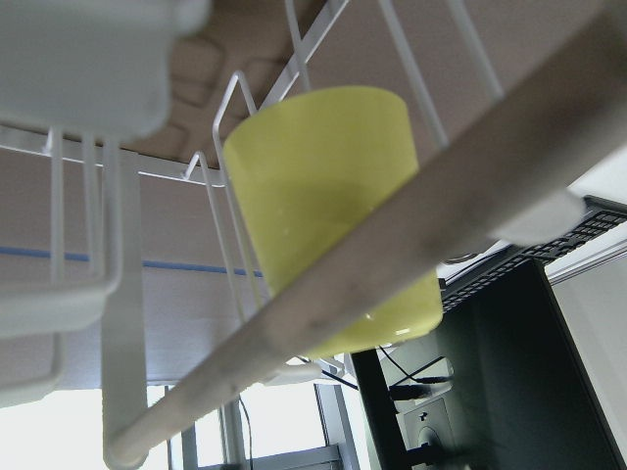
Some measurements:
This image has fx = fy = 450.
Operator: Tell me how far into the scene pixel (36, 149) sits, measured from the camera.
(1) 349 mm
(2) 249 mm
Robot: 2
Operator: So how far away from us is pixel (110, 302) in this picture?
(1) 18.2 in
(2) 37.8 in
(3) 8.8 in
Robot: 3
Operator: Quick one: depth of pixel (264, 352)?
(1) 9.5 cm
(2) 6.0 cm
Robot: 1
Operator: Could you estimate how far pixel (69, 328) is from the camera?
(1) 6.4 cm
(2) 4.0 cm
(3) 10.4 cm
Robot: 3
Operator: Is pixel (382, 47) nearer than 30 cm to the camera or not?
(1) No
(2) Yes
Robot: 2
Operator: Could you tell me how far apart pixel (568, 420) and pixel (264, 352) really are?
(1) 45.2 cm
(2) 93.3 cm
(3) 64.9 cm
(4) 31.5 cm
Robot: 1
